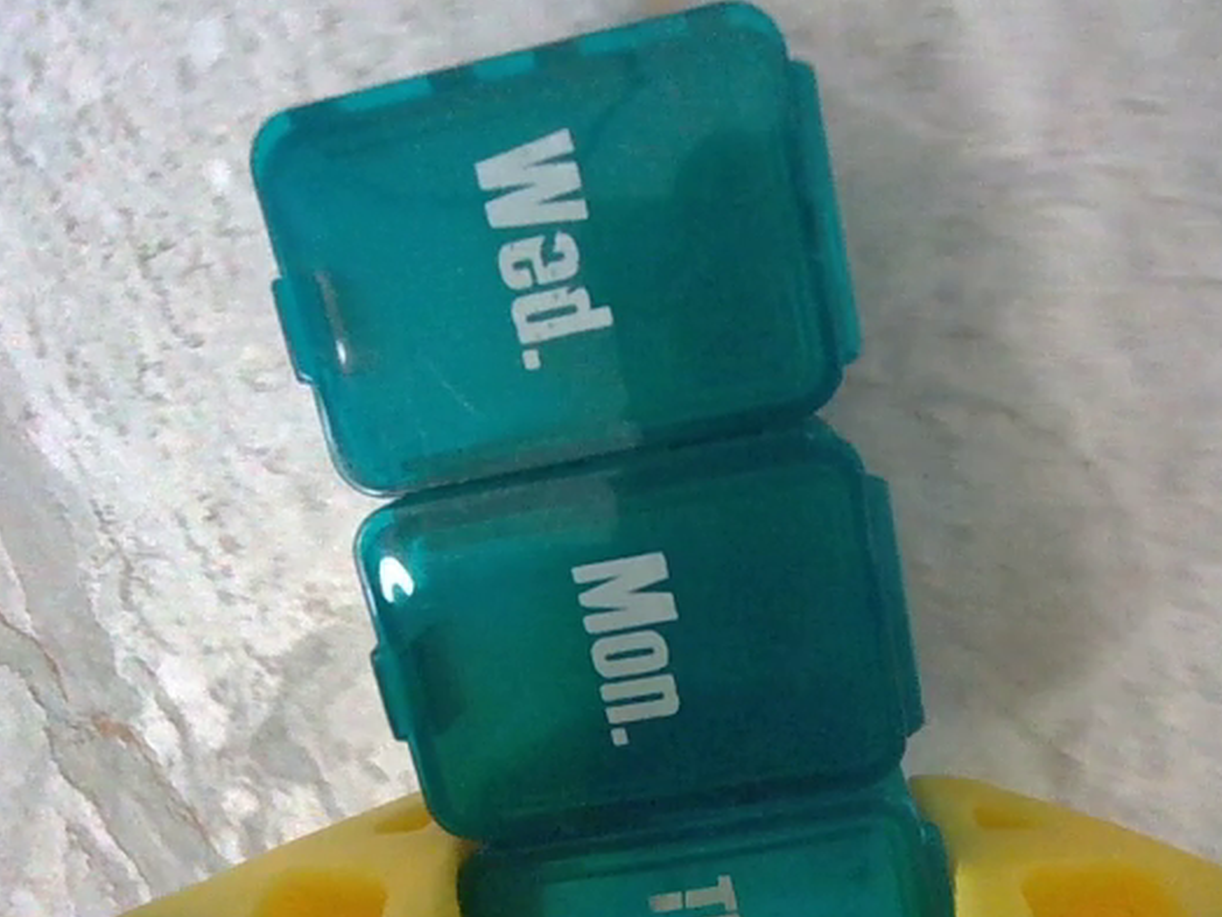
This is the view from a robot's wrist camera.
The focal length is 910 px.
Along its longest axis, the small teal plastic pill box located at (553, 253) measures 4.0 cm.
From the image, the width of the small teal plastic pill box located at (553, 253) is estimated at 2.8 cm.
